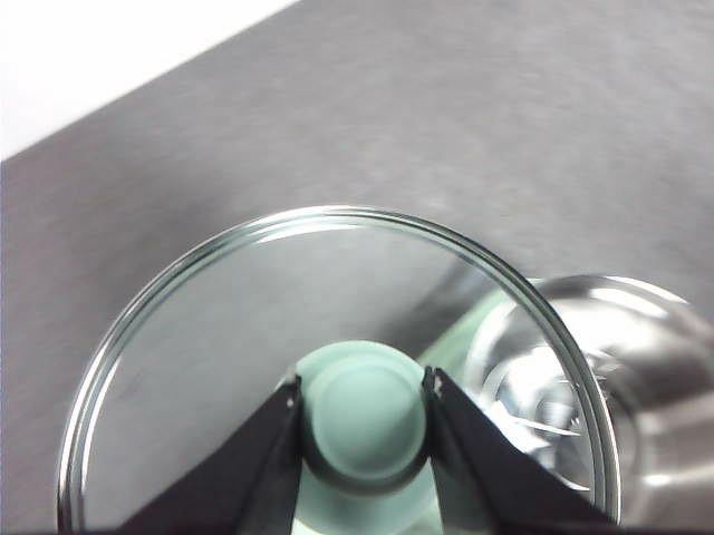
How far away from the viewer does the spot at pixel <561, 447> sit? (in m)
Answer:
0.313m
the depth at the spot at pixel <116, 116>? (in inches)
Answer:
18.6in
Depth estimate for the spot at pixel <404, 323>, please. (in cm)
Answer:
40.6cm
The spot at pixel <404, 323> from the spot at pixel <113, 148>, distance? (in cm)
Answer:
30.3cm
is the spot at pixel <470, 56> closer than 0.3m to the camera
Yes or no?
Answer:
no
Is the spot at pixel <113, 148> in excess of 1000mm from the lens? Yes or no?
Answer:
no
